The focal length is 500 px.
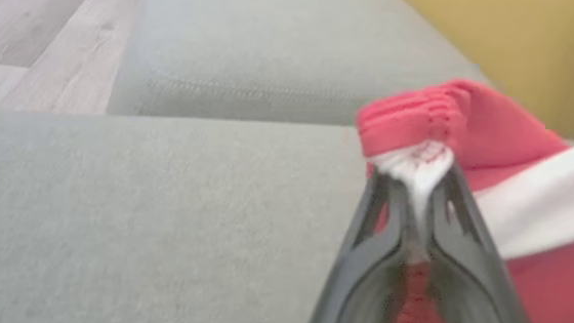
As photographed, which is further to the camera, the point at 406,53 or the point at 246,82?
the point at 406,53

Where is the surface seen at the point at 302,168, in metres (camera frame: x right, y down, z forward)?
(0.014, 0.006, 0.418)

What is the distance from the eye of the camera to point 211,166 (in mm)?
405

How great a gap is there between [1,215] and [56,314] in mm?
90

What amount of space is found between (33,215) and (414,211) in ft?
1.007

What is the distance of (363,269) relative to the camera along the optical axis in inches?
2.90

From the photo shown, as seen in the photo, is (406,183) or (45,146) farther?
(45,146)

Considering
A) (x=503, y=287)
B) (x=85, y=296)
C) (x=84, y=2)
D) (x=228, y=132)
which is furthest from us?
(x=84, y=2)

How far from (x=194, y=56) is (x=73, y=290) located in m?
0.420

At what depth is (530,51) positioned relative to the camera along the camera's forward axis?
758mm

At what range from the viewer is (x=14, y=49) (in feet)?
4.597

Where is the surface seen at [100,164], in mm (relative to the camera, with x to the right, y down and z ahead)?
(-127, 1, 396)

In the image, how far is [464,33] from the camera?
98.6 cm

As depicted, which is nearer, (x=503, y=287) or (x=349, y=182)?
(x=503, y=287)

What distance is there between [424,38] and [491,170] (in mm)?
834

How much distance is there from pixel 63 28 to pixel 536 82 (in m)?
1.335

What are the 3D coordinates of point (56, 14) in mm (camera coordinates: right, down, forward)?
(-668, -441, 1653)

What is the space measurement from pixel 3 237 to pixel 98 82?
1.057 meters

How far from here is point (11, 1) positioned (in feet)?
5.533

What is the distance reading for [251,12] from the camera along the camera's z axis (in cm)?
79.0

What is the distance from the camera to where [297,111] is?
25.58 inches

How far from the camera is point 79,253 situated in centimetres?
31.7

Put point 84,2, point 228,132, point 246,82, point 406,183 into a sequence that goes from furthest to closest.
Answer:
point 84,2 → point 246,82 → point 228,132 → point 406,183
